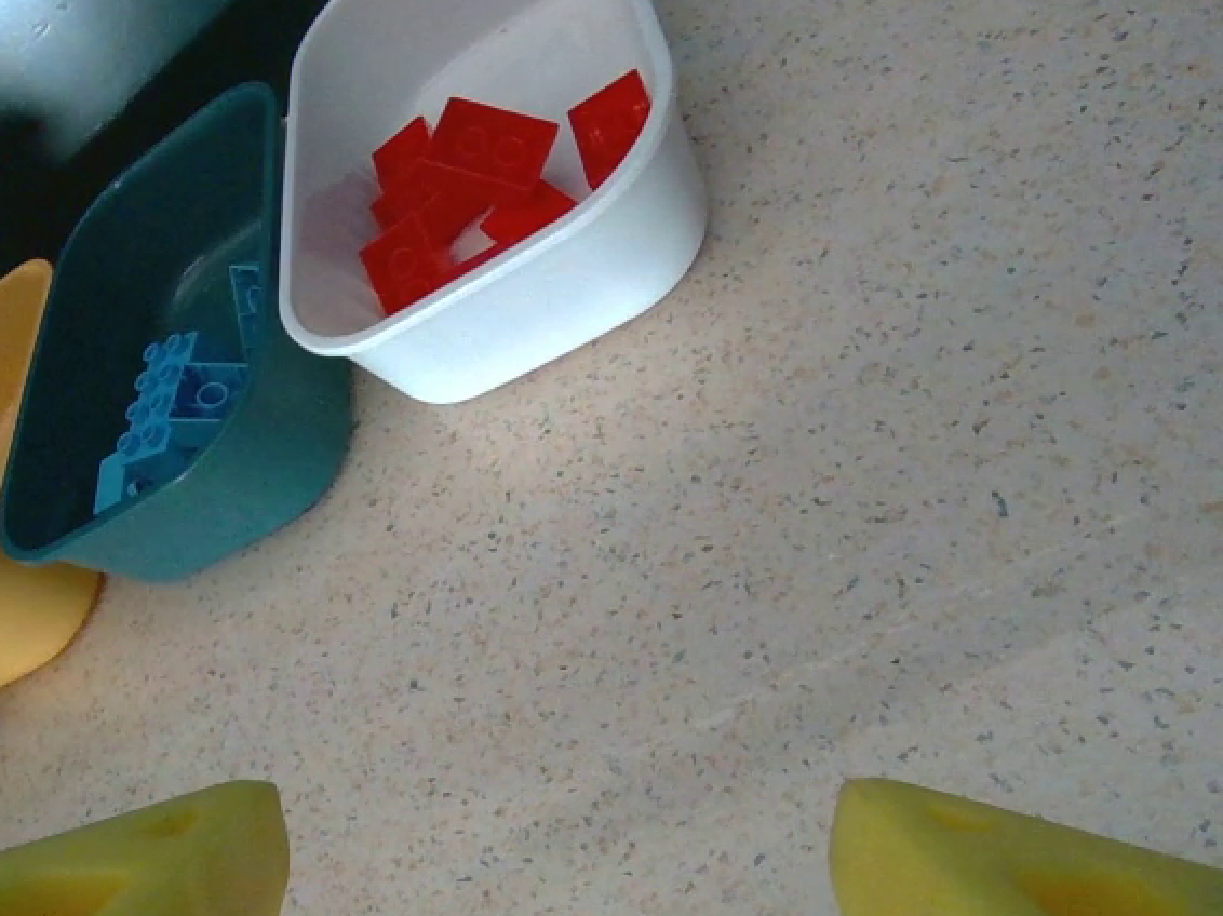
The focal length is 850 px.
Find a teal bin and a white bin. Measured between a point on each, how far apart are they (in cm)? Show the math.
Teal bin: at (158, 256), depth ~ 48.6 cm
White bin: at (528, 46), depth ~ 41.4 cm
Offset in the image plane ~ 23.0 cm
Depth offset = 48.6 - 41.4 = 7.2 cm
Straight-line distance = sqrt(offset in the image plane**2 + depth offset**2) = sqrt(23.0**2 + 7.2**2) = 24.1 cm
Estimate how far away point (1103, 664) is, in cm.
19.3
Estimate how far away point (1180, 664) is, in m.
0.19
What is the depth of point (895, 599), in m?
0.22
